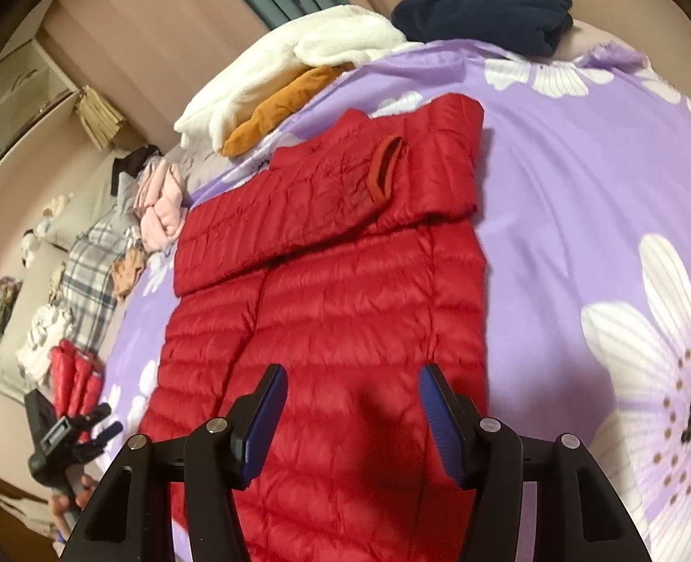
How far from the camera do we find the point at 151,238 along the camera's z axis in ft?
2.218

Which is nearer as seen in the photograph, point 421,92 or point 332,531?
point 332,531

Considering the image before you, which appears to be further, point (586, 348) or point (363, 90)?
point (363, 90)

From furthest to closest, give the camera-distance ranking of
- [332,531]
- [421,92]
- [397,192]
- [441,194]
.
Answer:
[421,92], [397,192], [441,194], [332,531]

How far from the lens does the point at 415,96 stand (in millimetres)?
408

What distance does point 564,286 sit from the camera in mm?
141

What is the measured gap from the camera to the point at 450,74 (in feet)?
1.177

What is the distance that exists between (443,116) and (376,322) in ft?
0.624

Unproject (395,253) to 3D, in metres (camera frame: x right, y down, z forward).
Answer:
(0.035, -0.019, 0.203)

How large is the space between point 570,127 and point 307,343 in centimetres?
33.5

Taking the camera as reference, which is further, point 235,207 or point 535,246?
point 235,207

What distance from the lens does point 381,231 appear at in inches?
8.70

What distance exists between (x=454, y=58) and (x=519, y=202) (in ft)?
1.114

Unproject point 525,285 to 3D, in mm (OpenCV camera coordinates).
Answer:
(115, 1, 159)

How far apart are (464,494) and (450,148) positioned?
230 mm

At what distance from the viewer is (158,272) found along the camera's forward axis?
63.2 centimetres

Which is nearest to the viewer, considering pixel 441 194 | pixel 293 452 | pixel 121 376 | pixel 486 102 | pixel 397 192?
pixel 293 452

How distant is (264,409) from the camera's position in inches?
3.34

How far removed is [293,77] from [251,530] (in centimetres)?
67.9

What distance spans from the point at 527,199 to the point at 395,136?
127mm

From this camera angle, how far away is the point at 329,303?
209mm

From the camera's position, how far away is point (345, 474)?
0.426 feet

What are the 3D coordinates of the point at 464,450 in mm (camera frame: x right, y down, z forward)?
(32, 46, 63)
